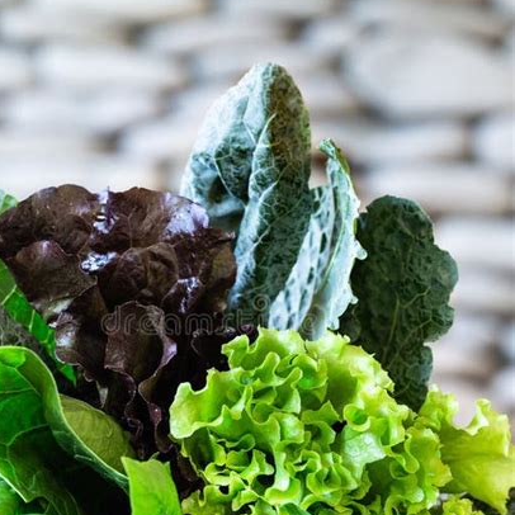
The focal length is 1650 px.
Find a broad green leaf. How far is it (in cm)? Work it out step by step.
Pixel: (255, 180)
Endpoints: (255, 66), (255, 322)
Size in pixels = 322 - 66 = 256 px
Physical size ≈ 12.7 cm
Distance = focal length × physical size / size in pixels = 1650 × 12.7 / 256 = 81.9 cm
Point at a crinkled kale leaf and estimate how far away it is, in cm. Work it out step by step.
Pixel: (401, 294)
Endpoints: (396, 198), (406, 404)
Size in pixels = √((406 - 396)² + (404 - 198)²) = 206 px
Physical size ≈ 10.0 cm
Distance = focal length × physical size / size in pixels = 1650 × 10.0 / 206 = 80.1 cm
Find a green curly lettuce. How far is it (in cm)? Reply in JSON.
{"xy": [345, 483], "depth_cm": 69.2}
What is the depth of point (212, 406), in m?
0.704
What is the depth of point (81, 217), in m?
0.769
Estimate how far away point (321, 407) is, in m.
0.704
